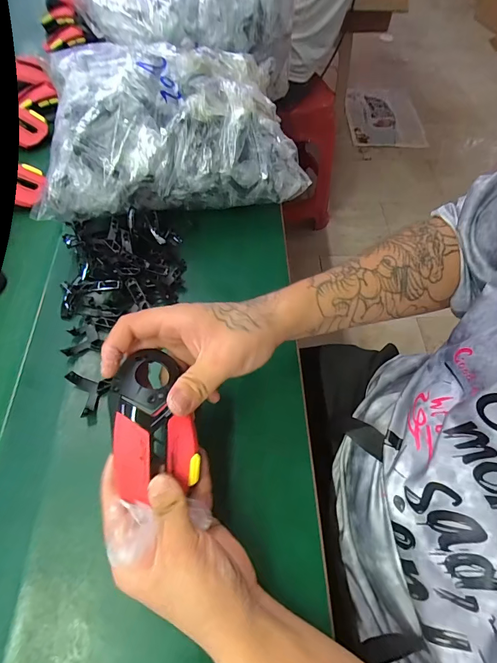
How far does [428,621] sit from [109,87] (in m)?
0.573

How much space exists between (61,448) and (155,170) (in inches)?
12.33

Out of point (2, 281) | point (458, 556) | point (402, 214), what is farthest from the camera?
point (402, 214)

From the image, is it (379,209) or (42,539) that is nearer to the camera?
(42,539)

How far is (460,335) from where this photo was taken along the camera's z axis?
1.118 feet

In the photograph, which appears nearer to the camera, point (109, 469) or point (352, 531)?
point (109, 469)

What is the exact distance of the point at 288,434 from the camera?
38.2 centimetres

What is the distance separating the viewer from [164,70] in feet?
1.334

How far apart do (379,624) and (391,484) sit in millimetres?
157

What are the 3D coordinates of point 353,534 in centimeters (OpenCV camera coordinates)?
(10.8, 20.8, 37.6)

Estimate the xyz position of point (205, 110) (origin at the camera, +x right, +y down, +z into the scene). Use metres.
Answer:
(-0.048, -0.245, 0.409)

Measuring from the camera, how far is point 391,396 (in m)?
0.408

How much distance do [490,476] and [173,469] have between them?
0.765ft

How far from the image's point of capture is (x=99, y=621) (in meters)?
0.286

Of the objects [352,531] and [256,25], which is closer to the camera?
[352,531]

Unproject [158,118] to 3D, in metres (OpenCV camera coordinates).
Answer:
(-0.103, -0.243, 0.420)

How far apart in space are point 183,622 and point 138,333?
7.91 inches

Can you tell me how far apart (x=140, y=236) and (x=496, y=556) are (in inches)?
17.77

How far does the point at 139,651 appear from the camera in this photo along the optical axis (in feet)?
0.914

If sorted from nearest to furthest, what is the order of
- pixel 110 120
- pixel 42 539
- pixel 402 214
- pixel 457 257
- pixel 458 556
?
pixel 458 556
pixel 42 539
pixel 457 257
pixel 110 120
pixel 402 214

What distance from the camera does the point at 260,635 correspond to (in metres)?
0.240

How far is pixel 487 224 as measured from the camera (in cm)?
31.7

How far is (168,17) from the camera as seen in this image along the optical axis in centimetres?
47.7
